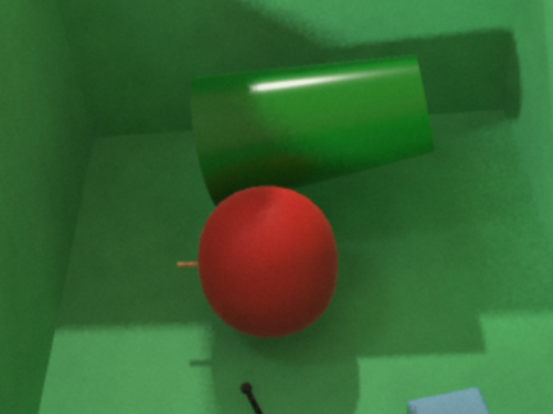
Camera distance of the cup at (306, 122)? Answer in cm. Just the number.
42.7
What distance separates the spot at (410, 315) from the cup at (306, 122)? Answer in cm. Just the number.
10.4
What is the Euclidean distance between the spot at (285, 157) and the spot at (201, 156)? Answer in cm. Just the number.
3.9
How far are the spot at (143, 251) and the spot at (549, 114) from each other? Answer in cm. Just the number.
21.3
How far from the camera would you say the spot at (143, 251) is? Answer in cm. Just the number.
48.9
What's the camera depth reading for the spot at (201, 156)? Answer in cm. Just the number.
43.0
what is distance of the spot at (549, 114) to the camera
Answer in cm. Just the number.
44.1
